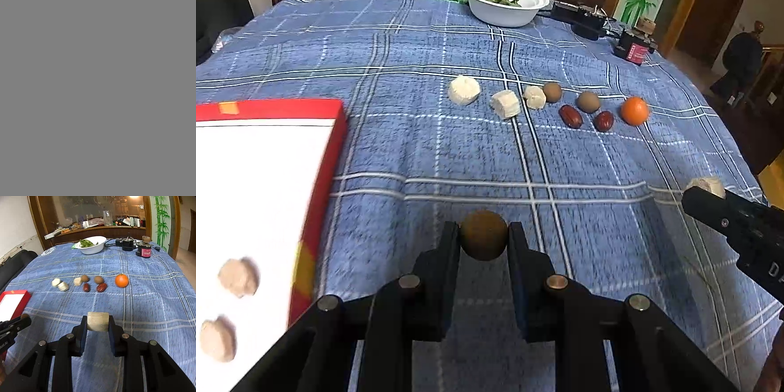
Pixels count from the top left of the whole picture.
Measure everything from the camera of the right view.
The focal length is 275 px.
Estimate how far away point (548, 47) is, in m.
0.365
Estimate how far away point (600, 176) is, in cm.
20.8
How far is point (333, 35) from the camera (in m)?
0.308
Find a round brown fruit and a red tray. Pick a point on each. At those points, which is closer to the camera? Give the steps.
Round brown fruit: pixel (483, 235), depth ≈ 11.2 cm
Red tray: pixel (318, 178), depth ≈ 13.9 cm
Depths: 11.2 < 13.9
Closer: round brown fruit
